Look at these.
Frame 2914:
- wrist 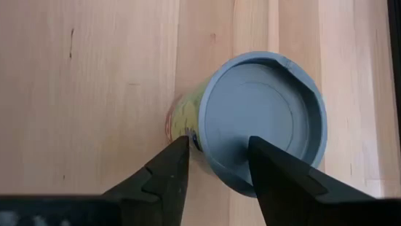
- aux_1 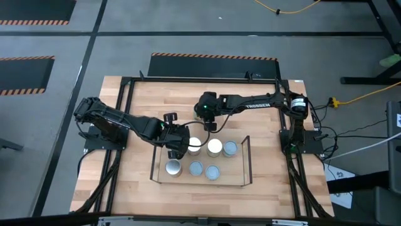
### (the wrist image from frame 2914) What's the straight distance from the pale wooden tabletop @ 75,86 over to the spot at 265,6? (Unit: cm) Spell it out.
Seventeen centimetres.

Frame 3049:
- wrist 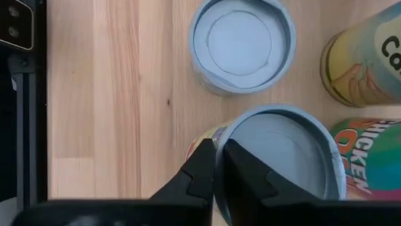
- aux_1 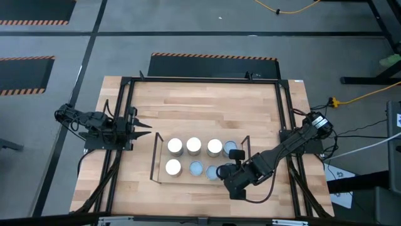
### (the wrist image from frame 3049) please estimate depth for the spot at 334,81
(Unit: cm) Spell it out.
Eighteen centimetres.

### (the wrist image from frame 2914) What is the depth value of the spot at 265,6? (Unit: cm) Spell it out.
Twenty-one centimetres.

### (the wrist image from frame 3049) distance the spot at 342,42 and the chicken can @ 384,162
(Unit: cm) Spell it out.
Nine centimetres.

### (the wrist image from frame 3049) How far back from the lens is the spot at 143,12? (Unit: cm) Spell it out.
Twenty-four centimetres.

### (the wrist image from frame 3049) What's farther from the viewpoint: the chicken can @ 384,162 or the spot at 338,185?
The chicken can @ 384,162.

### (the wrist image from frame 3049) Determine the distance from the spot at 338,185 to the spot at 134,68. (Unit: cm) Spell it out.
Twenty centimetres.

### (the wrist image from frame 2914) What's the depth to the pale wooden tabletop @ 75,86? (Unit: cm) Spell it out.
Sixteen centimetres.

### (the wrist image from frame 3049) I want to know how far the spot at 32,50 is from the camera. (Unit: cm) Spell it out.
Twenty-two centimetres.

